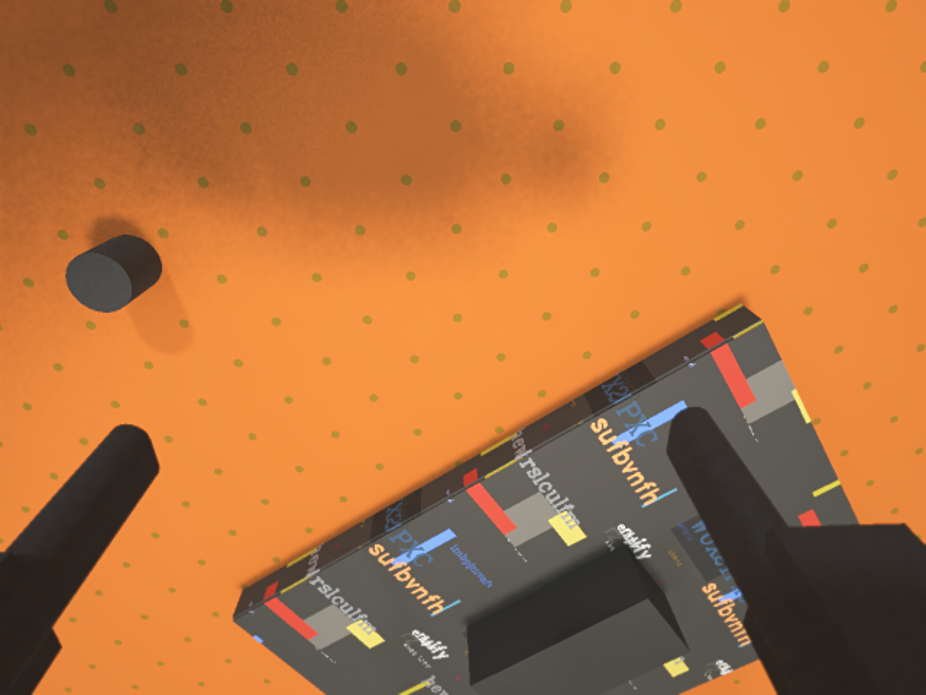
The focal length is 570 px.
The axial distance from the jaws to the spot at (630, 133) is 4.2in.
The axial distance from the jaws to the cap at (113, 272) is 3.1in.
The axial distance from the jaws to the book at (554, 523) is 3.3in.
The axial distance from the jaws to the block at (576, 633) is 2.2in.
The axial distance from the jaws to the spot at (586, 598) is 2.7in.
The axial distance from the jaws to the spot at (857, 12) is 4.3in.
